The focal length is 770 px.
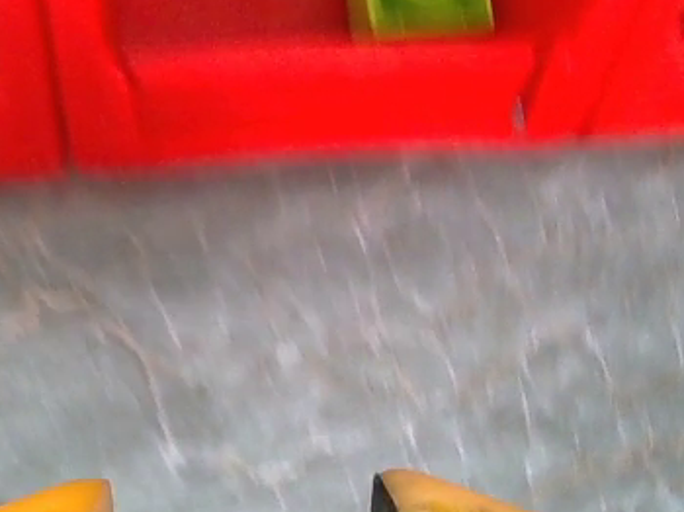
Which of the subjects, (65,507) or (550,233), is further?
(550,233)

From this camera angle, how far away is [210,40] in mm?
201

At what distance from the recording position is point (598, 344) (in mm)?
226

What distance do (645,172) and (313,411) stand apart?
0.388 ft

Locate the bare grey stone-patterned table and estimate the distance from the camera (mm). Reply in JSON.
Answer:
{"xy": [278, 327], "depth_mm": 204}

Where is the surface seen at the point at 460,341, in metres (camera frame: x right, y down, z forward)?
(0.032, 0.023, 0.216)

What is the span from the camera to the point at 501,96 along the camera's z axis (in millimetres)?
179

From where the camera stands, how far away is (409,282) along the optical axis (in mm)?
214

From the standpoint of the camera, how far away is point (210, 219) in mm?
202

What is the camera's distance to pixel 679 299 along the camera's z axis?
9.15 inches

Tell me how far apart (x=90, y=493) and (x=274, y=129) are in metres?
0.104

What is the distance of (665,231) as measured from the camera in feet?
0.764

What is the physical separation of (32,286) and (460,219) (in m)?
0.116

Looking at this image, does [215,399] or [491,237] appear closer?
[215,399]

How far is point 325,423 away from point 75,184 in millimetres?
91

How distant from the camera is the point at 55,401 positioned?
189 mm

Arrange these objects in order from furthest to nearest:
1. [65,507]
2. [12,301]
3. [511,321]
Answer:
[511,321], [12,301], [65,507]

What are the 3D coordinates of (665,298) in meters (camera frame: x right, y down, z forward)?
(0.091, 0.012, 0.231)

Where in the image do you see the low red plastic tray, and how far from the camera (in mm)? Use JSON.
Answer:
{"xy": [278, 112], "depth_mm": 168}
